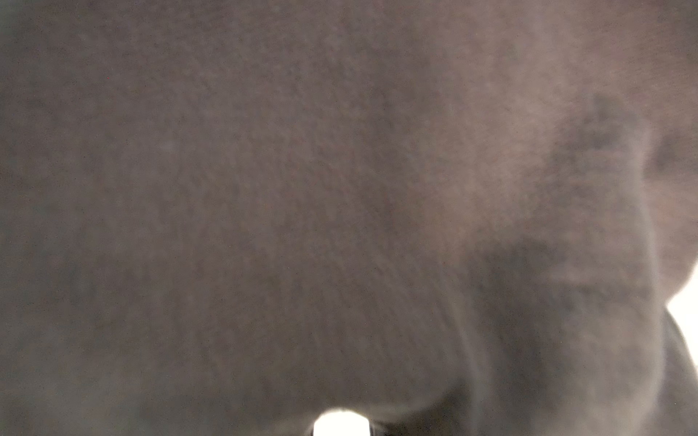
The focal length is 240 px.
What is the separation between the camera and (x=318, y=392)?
8.1cm

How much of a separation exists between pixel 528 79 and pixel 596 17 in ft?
0.087

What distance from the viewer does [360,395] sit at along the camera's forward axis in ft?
0.275

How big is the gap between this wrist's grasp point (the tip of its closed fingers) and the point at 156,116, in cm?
9.9

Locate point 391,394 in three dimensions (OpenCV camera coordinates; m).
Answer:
(0.018, 0.053, 0.087)

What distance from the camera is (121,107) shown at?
6.4cm

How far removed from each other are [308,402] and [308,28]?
10.0 centimetres

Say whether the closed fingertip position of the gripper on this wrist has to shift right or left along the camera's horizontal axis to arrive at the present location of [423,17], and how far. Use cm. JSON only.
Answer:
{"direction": "right", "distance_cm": 2.4}

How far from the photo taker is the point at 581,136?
7.8 cm

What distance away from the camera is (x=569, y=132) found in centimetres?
7.7

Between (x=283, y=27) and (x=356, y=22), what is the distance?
1.9 cm

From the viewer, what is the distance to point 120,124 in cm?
6.5

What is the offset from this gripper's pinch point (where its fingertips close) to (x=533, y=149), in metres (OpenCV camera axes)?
(0.062, -0.076, -0.018)

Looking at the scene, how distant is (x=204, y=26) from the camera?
0.206 ft

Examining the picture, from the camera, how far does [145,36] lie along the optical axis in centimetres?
6.2

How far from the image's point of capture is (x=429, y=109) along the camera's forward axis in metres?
0.073

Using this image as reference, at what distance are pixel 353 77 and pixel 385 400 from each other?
0.323ft

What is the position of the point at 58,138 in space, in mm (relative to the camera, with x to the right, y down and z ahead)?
(-73, -24, 64)

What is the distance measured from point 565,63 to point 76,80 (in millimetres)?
136

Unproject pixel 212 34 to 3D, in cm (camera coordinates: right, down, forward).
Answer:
(-3.3, -4.9, 6.3)

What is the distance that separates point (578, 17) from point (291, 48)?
85mm
